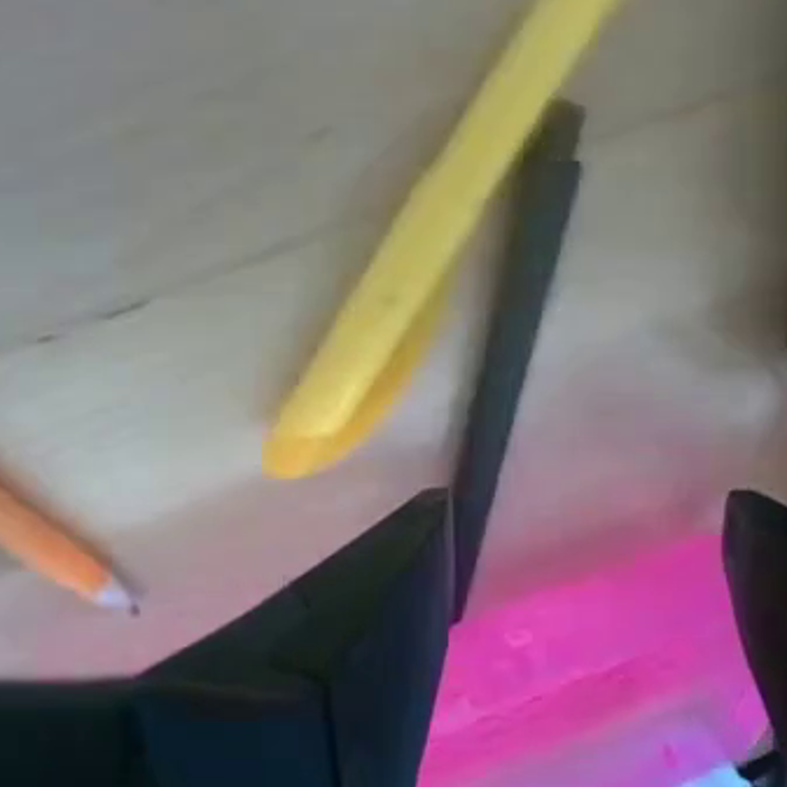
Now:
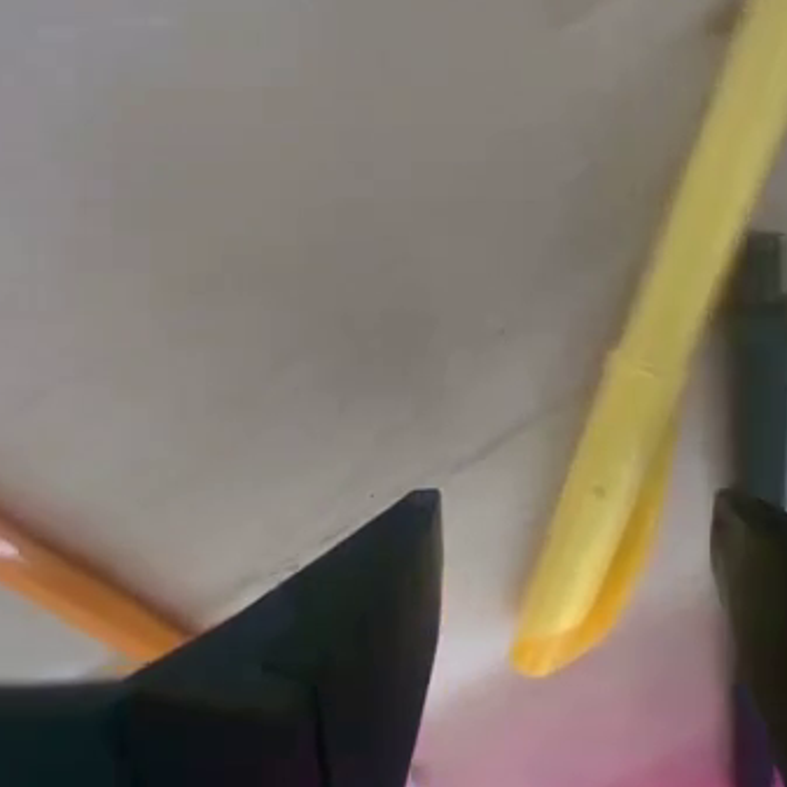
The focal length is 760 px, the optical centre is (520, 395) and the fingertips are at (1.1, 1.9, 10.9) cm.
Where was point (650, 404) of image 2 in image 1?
[447, 229]
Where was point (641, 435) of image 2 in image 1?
[436, 255]
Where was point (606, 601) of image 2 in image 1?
[365, 413]
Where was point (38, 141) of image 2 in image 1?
out of view
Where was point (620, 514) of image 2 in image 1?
[400, 326]
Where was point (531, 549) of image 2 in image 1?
[298, 357]
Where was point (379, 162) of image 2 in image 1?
out of view
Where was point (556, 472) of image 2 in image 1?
[339, 284]
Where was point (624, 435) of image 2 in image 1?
[421, 253]
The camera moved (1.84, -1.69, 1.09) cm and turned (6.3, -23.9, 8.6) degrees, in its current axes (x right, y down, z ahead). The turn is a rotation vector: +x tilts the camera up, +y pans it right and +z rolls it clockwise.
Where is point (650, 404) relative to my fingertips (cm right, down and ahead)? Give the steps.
In image 1: (447, 229)
Lens distortion: small
With the camera's turn undone = (447, 229) rotated by (-6.3, 23.9, -8.6) degrees = (751, 299)
Disparity in y = 299 - 404 = -105 px
Pixels from centre = 299 - 395 = -96 px
Depth = (focal length × move down - pixels from centre × move ahead) / disparity = (760 × (-1.69) - (-96) × 1.09) / (-105) = (-1284.4 - (-104.64)) / (-105) = -1179.76 / (-105) = 11.2 cm
Right of the camera = (x - centre x) × depth / focal length = (650 - 520) × 11.2 / 760 = 1.9 cm
Down from the camera = (y - centre y) × depth / focal length = (404 - 395) × 11.2 / 760 = 0.1 cm
Offset = (right, down, depth) - fingertips = (1.9, 0.1, 11.2) - (1.1, 1.9, 10.9) = (0.8, -1.8, 0.3) cm
Between the fingers? maybe
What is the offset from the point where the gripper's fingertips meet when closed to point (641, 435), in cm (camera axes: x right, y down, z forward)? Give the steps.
In image 1: (436, 255)
Lens distortion: small
With the camera's turn undone = (436, 255) rotated by (-6.3, 23.9, -8.6) degrees = (744, 327)
Disparity in y = 327 - 435 = -108 px
Pixels from centre = 327 - 395 = -68 px
Depth = (focal length × move down - pixels from centre × move ahead) / disparity = (760 × (-1.69) - (-68) × 1.09) / (-108) = (-1284.4 - (-74.12)) / (-108) = -1210.28 / (-108) = 11.2 cm
Right of the camera = (x - centre x) × depth / focal length = (641 - 520) × 11.2 / 760 = 1.8 cm
Down from the camera = (y - centre y) × depth / focal length = (435 - 395) × 11.2 / 760 = 0.6 cm
Offset = (right, down, depth) - fingertips = (1.8, 0.6, 11.2) - (1.1, 1.9, 10.9) = (0.7, -1.3, 0.3) cm
Between the fingers? maybe
